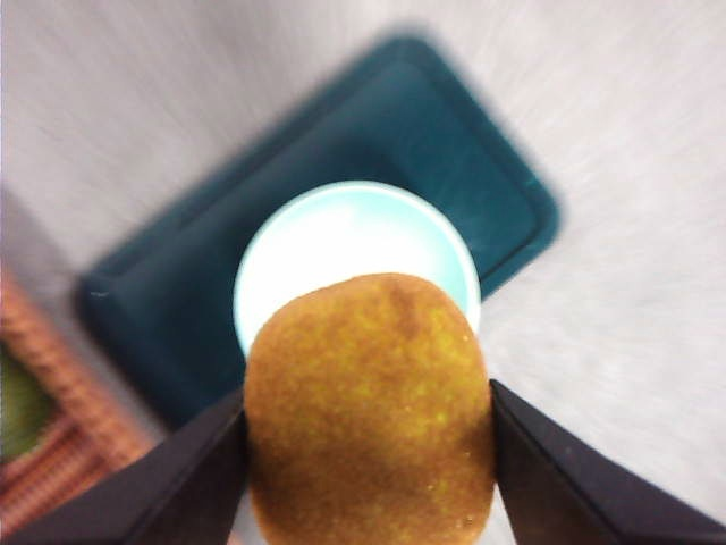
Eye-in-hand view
Prompt: Camera-to-yellow-brown fruit at (370, 409) range? Measure in mm. Leave out the unit.
Response: 100

Prompt: Camera-to-point at (332, 397) range? Measure in mm. Leave out the unit.
Response: 100

Prompt: Camera-to-bowl at (340, 239) range? Measure in mm. Leave out the unit.
Response: 300

Prompt: Camera-to-point at (336, 191) range? Measure in mm. Leave out the unit.
Response: 275

